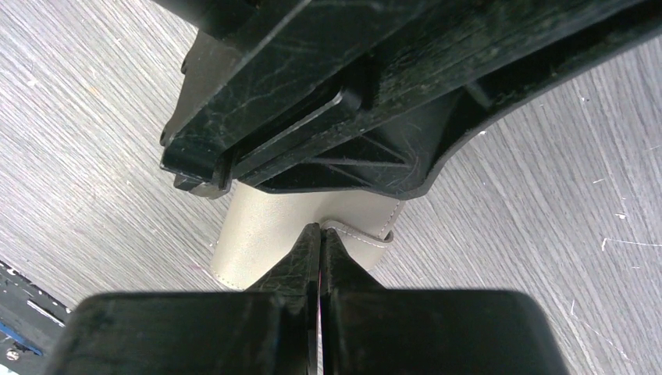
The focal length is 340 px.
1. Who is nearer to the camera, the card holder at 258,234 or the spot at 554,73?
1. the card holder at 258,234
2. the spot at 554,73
2.
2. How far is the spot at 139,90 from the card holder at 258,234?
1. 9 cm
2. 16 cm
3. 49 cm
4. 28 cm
1.
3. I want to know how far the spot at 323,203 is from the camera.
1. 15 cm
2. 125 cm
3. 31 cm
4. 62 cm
1.
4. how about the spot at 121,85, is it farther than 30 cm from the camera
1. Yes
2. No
2.
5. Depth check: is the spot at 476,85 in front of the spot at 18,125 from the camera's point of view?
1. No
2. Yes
2.
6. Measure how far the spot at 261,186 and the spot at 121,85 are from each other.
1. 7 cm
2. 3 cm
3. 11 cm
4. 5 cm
3.
